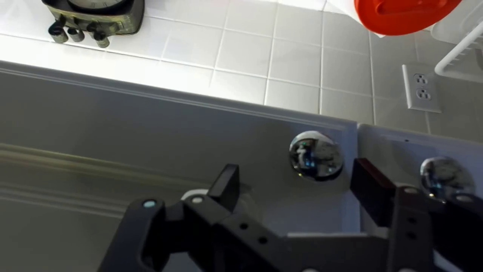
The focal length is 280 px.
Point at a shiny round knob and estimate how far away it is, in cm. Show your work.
Position in the image: (316, 155)
Edge pixels: (289, 147), (343, 164)
Span in the image = sqrt((343 - 289)^2 + (164 - 147)^2) = 57 px
Actual span ≈ 3.3 cm
Depth = focal length * actual span / span in the image = 280 * 3.3 / 57 = 16.2 cm
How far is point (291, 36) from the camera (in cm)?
64.4
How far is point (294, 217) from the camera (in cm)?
16.1
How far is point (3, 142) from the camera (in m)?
0.168
